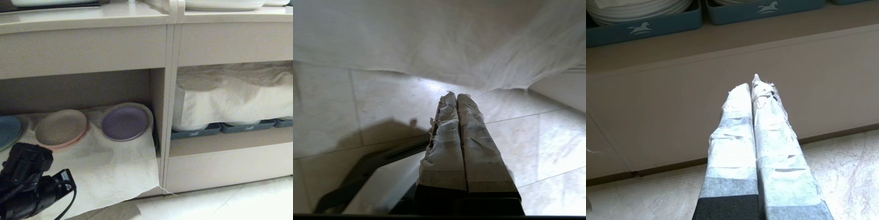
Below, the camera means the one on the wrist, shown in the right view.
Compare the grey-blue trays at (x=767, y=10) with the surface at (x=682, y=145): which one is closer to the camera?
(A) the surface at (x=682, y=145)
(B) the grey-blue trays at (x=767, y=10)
(B) the grey-blue trays at (x=767, y=10)
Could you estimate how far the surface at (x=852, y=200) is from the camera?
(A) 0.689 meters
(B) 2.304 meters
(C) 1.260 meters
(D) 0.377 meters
(A) 0.689 meters
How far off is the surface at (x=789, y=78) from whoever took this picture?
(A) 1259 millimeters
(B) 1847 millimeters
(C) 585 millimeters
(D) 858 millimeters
(C) 585 millimeters
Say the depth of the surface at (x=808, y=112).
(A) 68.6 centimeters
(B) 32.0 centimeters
(A) 68.6 centimeters
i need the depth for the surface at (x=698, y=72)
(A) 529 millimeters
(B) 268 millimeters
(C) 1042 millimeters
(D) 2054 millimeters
(A) 529 millimeters
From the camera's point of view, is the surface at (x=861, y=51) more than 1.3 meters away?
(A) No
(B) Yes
(A) No
